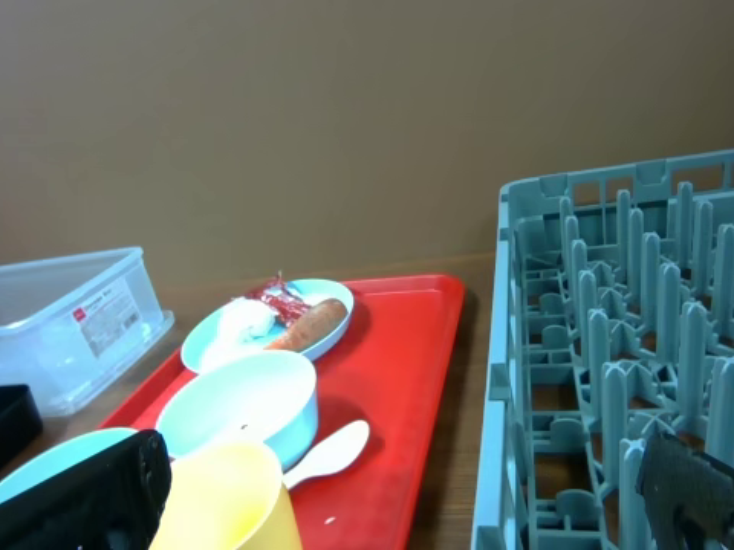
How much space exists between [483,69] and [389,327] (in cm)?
29.3

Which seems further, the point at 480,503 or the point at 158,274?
the point at 158,274

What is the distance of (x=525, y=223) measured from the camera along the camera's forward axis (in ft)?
1.724

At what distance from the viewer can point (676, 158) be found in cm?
46.6

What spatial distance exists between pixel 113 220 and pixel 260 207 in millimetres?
239

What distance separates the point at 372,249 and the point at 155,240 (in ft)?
1.076

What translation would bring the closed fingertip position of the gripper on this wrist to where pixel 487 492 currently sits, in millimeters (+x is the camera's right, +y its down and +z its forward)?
(39, 48, 91)

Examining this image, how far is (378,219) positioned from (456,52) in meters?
0.217

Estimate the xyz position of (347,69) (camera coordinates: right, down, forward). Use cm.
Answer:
(-2.0, -23.1, 56.0)

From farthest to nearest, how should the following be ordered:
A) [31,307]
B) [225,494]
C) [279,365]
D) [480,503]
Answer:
[31,307] → [279,365] → [225,494] → [480,503]

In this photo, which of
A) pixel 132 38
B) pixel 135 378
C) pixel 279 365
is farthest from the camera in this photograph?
pixel 132 38

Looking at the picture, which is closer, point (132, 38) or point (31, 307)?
point (132, 38)

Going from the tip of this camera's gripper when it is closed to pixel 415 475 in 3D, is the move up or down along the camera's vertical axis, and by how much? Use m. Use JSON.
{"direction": "down", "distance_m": 0.091}

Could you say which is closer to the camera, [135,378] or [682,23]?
[682,23]

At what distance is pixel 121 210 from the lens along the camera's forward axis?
0.736 m

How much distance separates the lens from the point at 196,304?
2.265 ft

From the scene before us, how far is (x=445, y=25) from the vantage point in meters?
0.512

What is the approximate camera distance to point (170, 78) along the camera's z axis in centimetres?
62.3

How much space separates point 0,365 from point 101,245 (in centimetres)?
31.5

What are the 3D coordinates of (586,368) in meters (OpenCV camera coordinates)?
(0.163, 0.070, 0.355)

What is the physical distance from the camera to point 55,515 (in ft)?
0.224

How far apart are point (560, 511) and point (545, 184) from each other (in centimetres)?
34.9

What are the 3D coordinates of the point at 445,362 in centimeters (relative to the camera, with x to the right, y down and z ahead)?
(6.5, 7.2, 40.4)

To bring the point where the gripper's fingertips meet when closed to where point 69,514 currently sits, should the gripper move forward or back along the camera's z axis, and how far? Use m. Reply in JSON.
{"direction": "back", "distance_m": 0.024}

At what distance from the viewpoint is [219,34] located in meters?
0.580

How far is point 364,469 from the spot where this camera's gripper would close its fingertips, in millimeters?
269

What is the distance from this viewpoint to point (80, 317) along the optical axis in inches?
20.46
